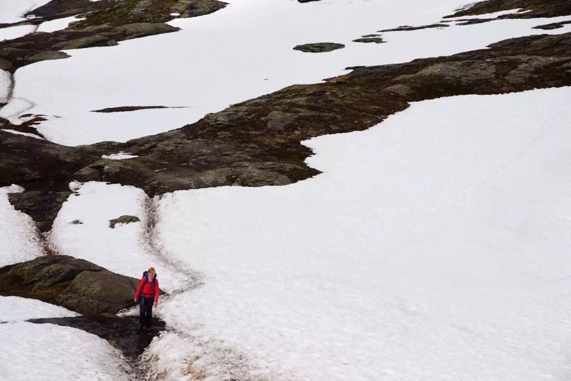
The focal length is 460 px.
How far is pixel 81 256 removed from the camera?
28172 millimetres

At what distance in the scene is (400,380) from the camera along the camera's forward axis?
602 inches

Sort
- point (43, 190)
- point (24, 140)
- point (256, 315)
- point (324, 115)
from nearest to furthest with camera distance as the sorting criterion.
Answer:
point (256, 315)
point (43, 190)
point (24, 140)
point (324, 115)

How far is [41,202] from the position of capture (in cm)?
3603

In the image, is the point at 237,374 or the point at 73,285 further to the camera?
the point at 73,285

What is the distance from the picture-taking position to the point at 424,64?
72.9 m

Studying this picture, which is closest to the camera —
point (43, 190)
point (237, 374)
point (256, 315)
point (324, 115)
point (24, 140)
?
point (237, 374)

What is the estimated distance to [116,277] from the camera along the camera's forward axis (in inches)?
910

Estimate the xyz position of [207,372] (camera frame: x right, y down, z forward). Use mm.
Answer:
(-2636, 6136, 15414)

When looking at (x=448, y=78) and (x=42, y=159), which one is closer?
(x=42, y=159)

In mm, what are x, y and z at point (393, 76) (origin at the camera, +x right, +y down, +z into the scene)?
(16378, -17256, 69312)

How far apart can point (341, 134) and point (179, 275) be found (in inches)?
1151

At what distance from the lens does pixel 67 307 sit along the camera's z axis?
2123cm

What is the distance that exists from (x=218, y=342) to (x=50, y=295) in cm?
986

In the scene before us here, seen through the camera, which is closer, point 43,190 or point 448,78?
point 43,190

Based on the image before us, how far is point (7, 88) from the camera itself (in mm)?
77062

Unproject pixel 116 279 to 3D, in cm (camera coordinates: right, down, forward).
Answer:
(-848, 443, 2292)

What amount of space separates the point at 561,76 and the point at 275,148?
40.9 meters

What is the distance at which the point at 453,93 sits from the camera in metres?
59.7

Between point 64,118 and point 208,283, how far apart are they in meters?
47.7

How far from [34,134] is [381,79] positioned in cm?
4769

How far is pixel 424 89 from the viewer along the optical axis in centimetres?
6097

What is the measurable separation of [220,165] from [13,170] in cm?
1762
